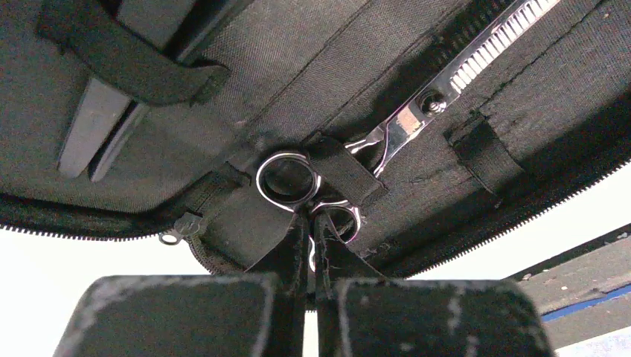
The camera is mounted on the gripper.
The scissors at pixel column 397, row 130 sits 12.5cm from the camera.
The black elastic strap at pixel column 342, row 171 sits 12.9cm from the camera.
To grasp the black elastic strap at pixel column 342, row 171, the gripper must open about 1.5cm.
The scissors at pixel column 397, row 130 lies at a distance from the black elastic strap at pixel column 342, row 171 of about 2.7cm.
